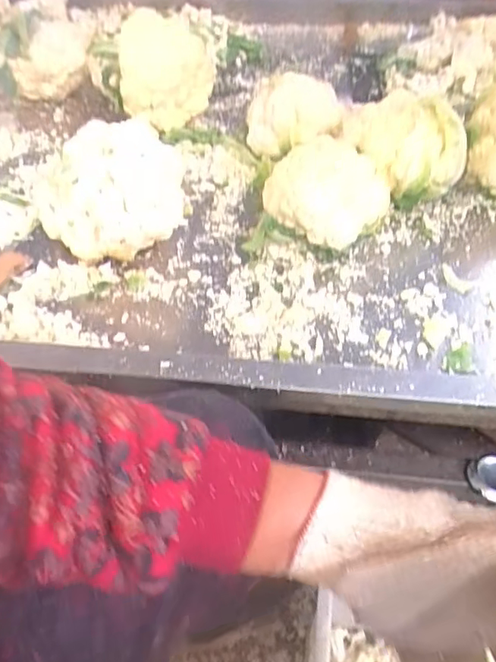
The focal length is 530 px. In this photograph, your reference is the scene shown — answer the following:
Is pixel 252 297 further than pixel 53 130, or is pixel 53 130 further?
pixel 53 130

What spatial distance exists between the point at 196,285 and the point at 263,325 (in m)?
0.111

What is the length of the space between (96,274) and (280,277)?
0.773 ft

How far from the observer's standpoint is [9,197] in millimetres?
788

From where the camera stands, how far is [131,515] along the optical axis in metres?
0.288

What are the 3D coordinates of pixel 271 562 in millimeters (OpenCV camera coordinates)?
(14, 136, 313)

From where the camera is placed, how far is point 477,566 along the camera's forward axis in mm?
283

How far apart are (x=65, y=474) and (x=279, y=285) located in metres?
0.438

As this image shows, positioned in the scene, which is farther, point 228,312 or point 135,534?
point 228,312

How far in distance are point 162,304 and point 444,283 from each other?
35.7 cm

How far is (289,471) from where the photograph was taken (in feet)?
1.064

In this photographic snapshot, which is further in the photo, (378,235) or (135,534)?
(378,235)

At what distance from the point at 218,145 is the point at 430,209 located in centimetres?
35.9

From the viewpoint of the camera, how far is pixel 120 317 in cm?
64.0

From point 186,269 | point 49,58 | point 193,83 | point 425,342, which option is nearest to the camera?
point 425,342

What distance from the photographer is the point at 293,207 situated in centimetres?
65.3

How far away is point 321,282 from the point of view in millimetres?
683

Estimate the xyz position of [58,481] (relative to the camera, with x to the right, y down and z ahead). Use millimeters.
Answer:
(-103, 81, 287)

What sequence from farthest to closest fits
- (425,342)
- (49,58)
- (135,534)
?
(49,58)
(425,342)
(135,534)

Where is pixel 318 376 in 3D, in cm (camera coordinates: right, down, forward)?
(6.6, 4.2, 49.9)

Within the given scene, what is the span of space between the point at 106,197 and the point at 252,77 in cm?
64.6

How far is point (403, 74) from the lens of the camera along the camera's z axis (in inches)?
42.79

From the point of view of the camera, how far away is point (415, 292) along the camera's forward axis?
666 mm
